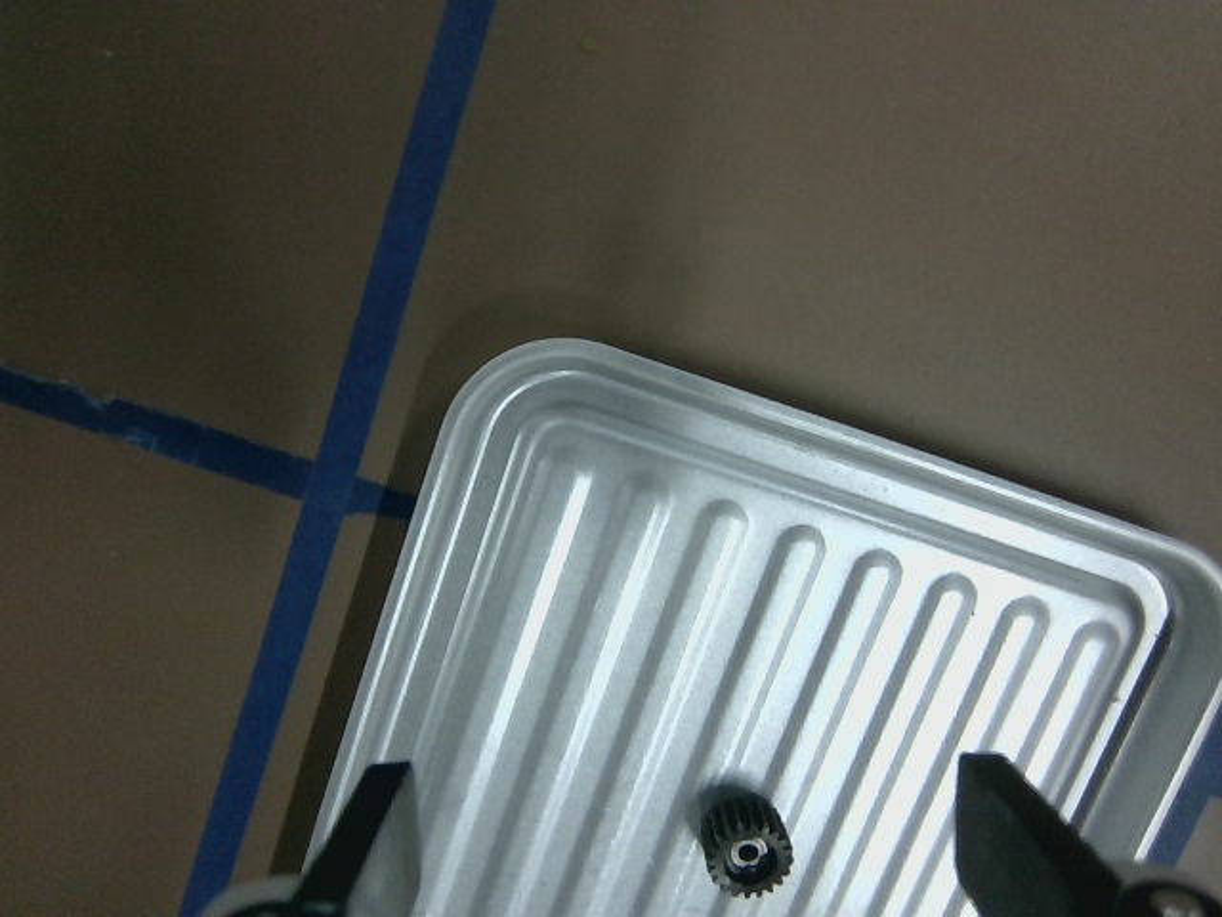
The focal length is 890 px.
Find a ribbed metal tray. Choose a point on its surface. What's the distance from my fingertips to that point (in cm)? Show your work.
Where the fingertips would meet: at (680, 778), depth: about 16.0 cm
Ribbed metal tray: at (676, 583), depth: about 21.4 cm
Forward = object depth - fingertip depth = 21.4 - 16.0 = 5.4 cm
Right of the fingertips: about 0.3 cm
Down from the fingertips: about -2.8 cm
Straight-line distance = sqrt(forward^2 + right^2 + down^2) = sqrt(5.4^2 + 0.3^2 + (-2.8)^2) = 6.1 cm
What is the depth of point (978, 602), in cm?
21.8
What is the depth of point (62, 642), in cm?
21.1
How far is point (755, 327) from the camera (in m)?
0.204
